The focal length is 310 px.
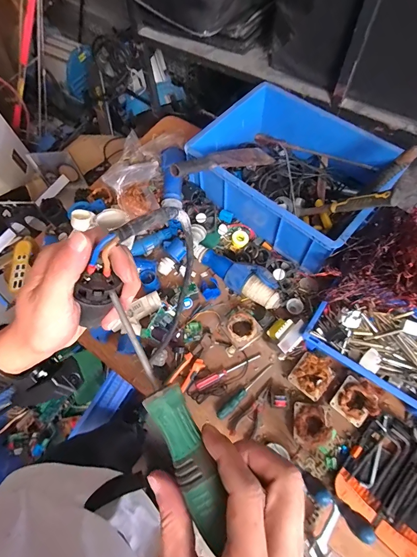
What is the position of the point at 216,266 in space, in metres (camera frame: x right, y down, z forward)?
(0.022, -0.032, 0.824)

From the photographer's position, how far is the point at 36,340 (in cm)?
22.7

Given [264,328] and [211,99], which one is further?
[211,99]

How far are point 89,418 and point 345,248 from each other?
0.98 metres

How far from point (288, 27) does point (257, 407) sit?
3.267 feet

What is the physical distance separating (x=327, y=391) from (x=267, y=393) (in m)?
0.14

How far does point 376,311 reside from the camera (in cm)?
72.5

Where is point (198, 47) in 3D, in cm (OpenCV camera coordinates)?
(-3.3, -77.1, 103.6)

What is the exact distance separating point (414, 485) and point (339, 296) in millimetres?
417

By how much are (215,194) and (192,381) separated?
0.52 metres

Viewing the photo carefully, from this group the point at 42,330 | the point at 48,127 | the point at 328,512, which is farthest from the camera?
the point at 48,127

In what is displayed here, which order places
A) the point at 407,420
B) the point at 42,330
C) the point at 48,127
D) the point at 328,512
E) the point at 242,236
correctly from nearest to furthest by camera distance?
the point at 42,330 → the point at 328,512 → the point at 407,420 → the point at 242,236 → the point at 48,127

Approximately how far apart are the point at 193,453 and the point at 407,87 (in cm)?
99.4

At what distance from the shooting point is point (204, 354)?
2.566 ft

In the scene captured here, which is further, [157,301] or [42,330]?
[157,301]

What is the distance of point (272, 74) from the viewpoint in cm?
95.0

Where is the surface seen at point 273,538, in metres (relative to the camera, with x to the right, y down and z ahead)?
(0.035, 0.139, 0.167)

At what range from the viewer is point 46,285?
0.698 feet

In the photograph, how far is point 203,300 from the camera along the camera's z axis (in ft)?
2.77

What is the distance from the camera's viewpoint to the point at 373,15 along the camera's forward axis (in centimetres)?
70.2

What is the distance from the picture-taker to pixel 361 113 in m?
0.87

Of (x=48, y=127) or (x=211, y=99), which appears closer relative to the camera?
(x=48, y=127)

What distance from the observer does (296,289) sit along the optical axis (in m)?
0.84
